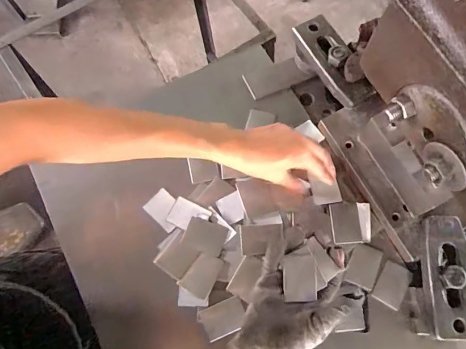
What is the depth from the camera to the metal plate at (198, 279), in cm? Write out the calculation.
Edges: (217, 257), (193, 296)
Real size parallel to the image plane ≈ 5.3 cm
Size in the image = √((217 - 193)² + (296 - 257)²) = 46 px
Focal length ≈ 370 px
Depth = focal length · real size / size in the image = 370 · 5.3 / 46 = 42.6 cm
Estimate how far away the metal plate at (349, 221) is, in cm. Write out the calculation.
Edges: (346, 201), (346, 244)
Real size parallel to the image plane ≈ 5.2 cm
Size in the image = 244 - 201 = 43 px
Depth = focal length · real size / size in the image = 370 · 5.2 / 43 = 44.7 cm
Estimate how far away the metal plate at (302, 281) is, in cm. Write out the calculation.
Edges: (300, 255), (300, 302)
Real size parallel to the image plane ≈ 5.0 cm
Size in the image = 302 - 255 = 47 px
Depth = focal length · real size / size in the image = 370 · 5.0 / 47 = 39.4 cm
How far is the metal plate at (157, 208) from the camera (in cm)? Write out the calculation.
Edges: (149, 200), (176, 227)
Real size parallel to the image plane ≈ 4.6 cm
Size in the image = √((176 - 149)² + (227 - 200)²) = 38 px
Depth = focal length · real size / size in the image = 370 · 4.6 / 38 = 44.8 cm
